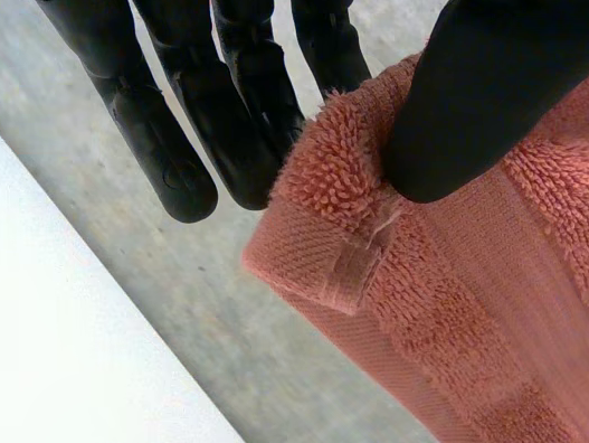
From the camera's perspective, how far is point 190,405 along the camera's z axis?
701 mm

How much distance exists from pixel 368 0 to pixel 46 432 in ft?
2.644

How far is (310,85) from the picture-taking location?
70.8cm

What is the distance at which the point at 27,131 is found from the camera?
2.419 ft

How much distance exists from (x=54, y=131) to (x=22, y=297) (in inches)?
10.96

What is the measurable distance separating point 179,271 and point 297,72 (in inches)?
14.92

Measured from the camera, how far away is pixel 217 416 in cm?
71.1

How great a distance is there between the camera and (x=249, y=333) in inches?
28.54

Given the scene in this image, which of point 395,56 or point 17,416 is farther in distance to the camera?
point 395,56

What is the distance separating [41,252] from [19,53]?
1.132ft

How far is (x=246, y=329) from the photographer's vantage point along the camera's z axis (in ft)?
2.379

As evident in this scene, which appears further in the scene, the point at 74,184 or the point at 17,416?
the point at 74,184

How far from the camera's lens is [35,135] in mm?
737

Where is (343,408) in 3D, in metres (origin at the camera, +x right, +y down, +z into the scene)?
(0.081, 0.306, 0.719)

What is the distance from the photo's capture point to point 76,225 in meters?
0.731

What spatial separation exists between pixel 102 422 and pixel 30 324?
16.9 cm

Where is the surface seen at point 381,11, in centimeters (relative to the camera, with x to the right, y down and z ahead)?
(14.9, -35.9, 73.8)

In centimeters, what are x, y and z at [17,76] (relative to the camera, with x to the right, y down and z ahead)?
(-46.6, -24.4, 74.0)

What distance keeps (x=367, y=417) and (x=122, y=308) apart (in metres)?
0.436

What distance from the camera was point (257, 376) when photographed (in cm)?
72.2

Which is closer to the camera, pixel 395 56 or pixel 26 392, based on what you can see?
pixel 26 392
